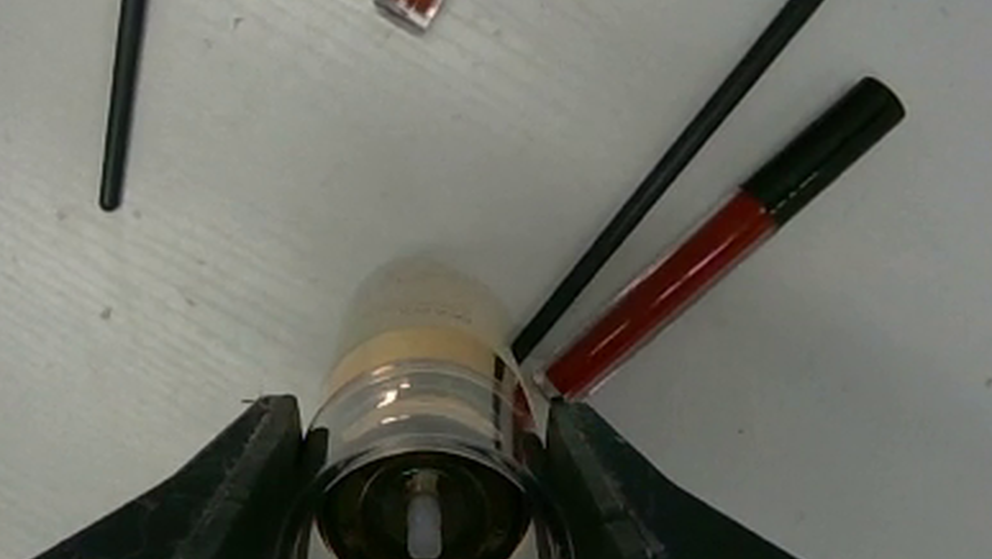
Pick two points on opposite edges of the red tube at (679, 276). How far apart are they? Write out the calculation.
Actual size ~ 10.0 cm
Endpoints: (556, 385), (891, 91)
Size in pixels = sqrt((891 - 556)**2 + (385 - 91)**2) = 446 px
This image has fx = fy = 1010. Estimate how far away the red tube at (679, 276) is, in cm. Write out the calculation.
Distance from the camera = focal length * actual size / size in pixels = 1010 * 10.0 / 446 = 22.6 cm
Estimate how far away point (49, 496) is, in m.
0.242
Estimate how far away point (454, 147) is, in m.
0.231
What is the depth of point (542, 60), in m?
0.228
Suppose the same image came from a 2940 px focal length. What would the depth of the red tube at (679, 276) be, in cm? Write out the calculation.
Distance from the camera = focal length * actual size / size in pixels = 2940 * 10.0 / 446 = 65.9 cm
